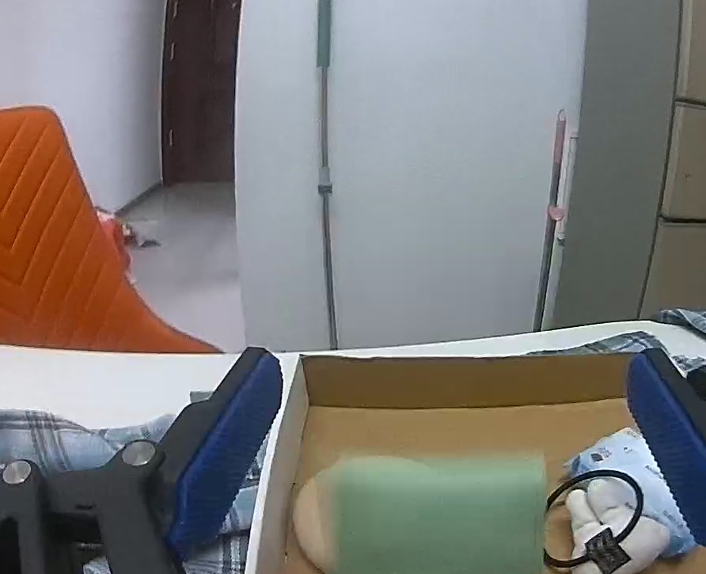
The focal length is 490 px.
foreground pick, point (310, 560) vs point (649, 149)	Point (310, 560)
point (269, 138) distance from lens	124.2 centimetres
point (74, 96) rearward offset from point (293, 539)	209.2 centimetres
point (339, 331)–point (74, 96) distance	213.1 centimetres
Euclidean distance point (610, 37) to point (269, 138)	93.1 centimetres
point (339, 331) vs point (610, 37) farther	Point (339, 331)
